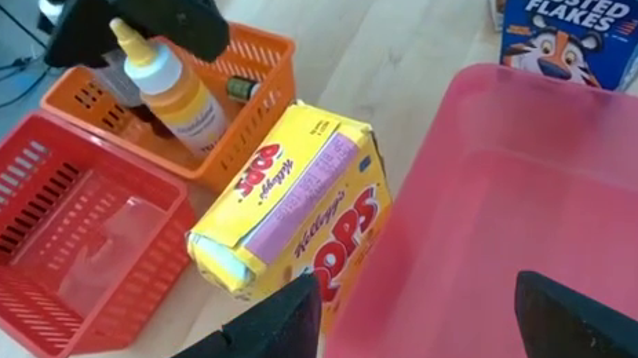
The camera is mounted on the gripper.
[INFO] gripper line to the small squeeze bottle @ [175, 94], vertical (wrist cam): 3.2 centimetres up
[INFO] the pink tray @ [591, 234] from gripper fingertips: 19.0 centimetres
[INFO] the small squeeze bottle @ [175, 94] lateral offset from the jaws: 11.9 centimetres to the left
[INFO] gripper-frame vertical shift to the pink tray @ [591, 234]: 4.7 centimetres down
